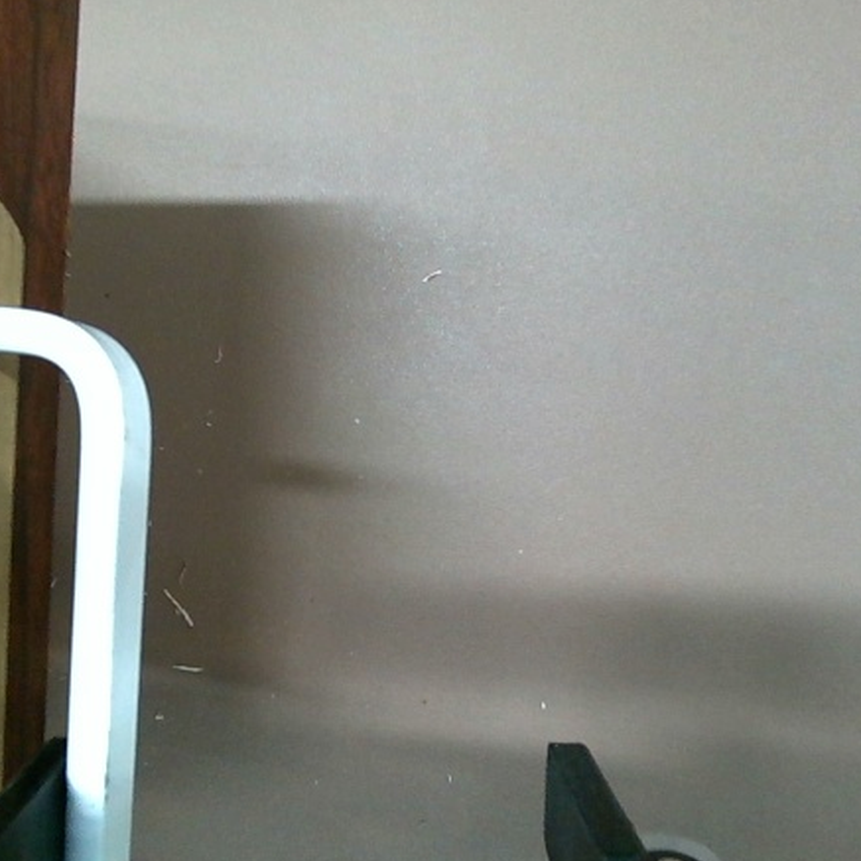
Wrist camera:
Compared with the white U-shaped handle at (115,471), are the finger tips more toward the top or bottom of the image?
bottom
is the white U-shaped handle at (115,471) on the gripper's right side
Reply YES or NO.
NO
